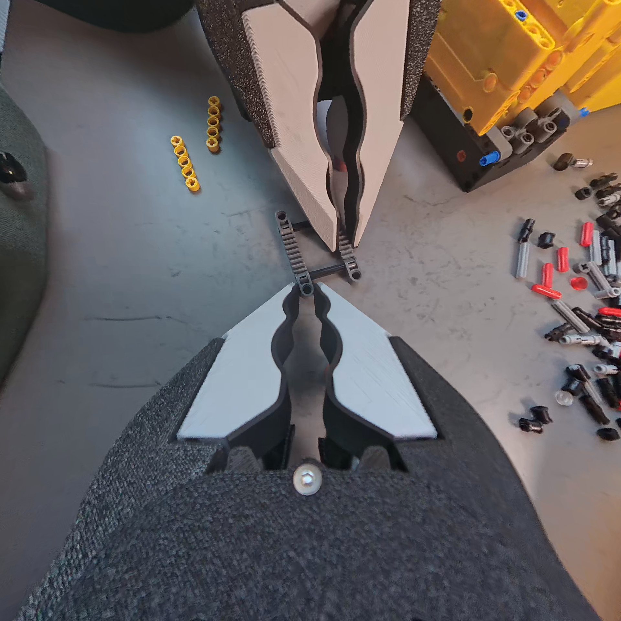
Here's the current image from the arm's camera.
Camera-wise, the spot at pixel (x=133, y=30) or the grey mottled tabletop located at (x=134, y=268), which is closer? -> The closer one is the grey mottled tabletop located at (x=134, y=268).
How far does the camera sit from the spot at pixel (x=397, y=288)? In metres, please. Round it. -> It's about 0.16 m away.
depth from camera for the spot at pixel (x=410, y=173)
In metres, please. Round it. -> Roughly 0.17 m from the viewpoint.
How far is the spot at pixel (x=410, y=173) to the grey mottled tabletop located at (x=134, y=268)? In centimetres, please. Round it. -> About 19 cm apart.
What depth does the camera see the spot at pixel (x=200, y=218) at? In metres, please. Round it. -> Somewhere near 0.16 m.
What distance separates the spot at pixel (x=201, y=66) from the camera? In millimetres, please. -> I'd say 184 mm.
